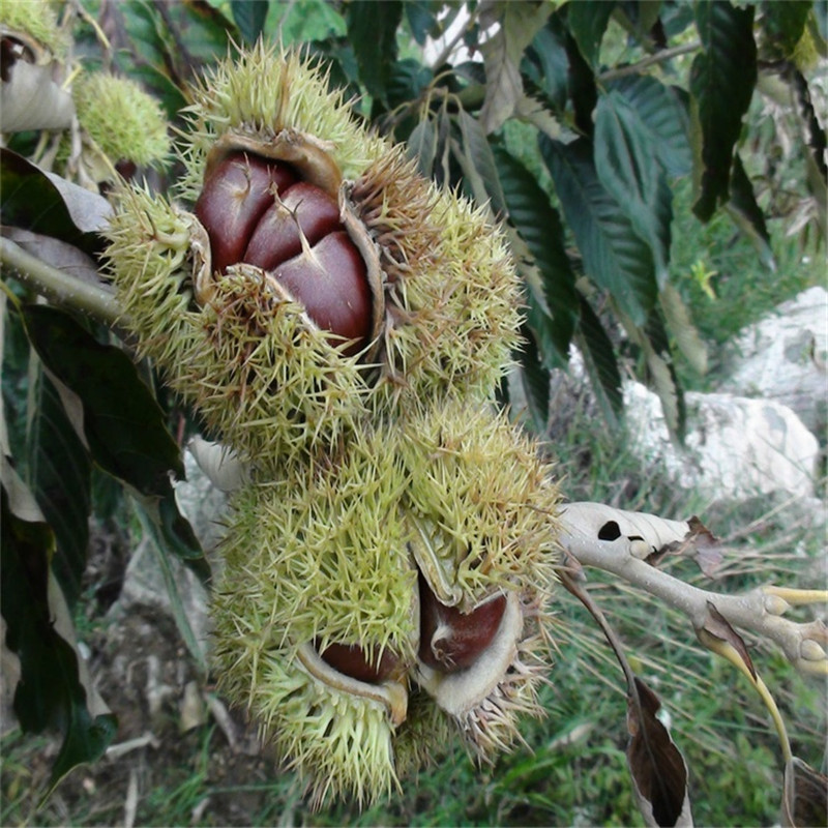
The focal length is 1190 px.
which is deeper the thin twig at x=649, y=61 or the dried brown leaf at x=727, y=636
thin twig

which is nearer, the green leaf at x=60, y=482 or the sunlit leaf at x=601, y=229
green leaf

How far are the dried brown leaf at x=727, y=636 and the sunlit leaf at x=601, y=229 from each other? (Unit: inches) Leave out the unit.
9.8

